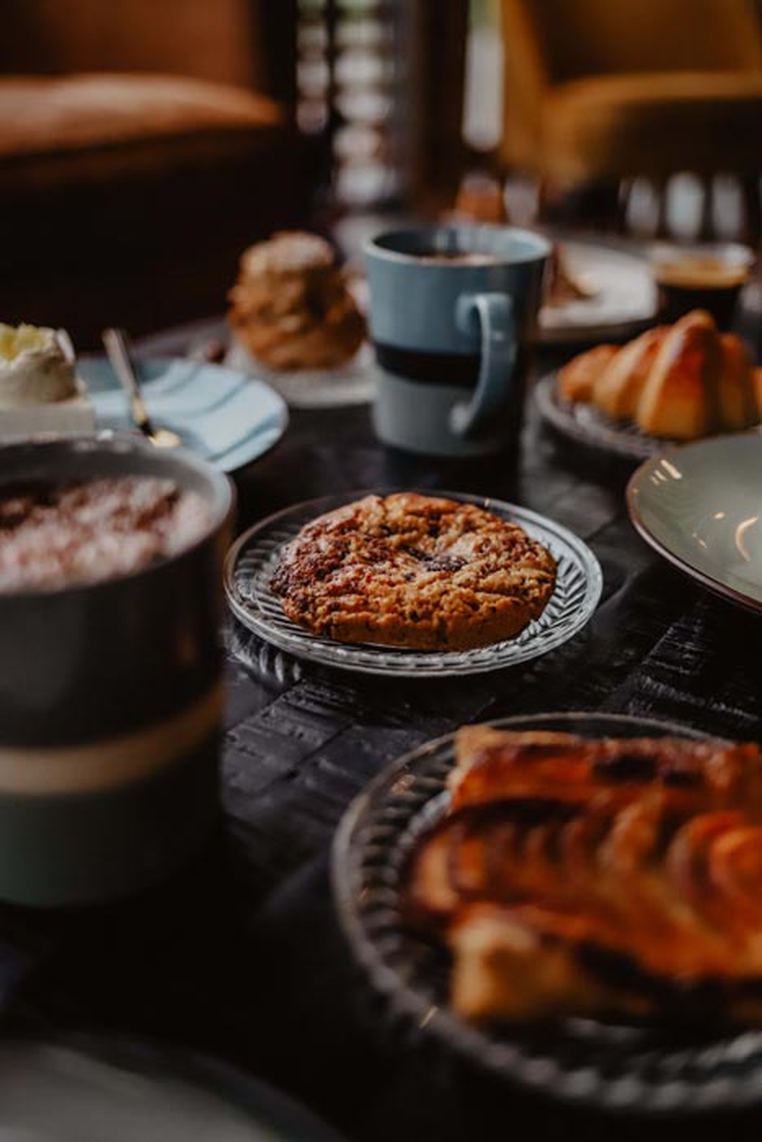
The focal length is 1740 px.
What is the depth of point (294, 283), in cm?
101.5
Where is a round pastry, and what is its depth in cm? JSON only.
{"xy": [415, 575], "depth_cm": 68.2}
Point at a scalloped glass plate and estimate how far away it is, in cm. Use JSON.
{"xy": [398, 659], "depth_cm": 63.9}
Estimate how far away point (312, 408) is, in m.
0.965
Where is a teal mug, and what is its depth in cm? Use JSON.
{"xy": [452, 335], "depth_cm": 85.5}
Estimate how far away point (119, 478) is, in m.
0.573
